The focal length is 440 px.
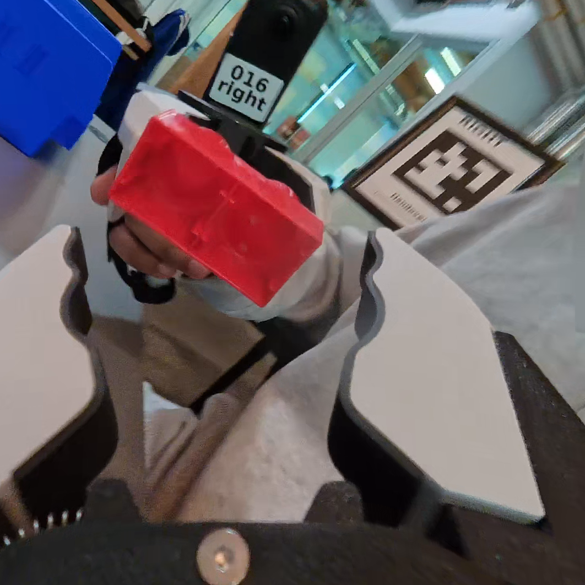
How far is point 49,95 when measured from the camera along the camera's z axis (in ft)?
0.97

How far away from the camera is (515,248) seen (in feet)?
1.02

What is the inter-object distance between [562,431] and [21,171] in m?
0.35

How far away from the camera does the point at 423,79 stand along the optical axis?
4601 millimetres

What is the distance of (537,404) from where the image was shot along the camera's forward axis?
0.264 feet

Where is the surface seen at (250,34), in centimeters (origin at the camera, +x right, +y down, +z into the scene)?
(-2.5, -15.0, 24.3)

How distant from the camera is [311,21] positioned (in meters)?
0.24

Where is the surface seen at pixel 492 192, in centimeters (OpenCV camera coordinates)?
(35.3, -18.8, 85.2)

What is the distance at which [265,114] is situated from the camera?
27.3 cm

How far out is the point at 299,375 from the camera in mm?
323

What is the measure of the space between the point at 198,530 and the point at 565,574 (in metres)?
0.04

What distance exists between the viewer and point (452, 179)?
0.87 metres

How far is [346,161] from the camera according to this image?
4862 mm

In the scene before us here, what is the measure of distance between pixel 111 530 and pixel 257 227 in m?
0.09

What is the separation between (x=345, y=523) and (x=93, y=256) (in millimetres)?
287

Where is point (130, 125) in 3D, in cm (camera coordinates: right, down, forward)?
(-5.8, -6.0, 14.6)
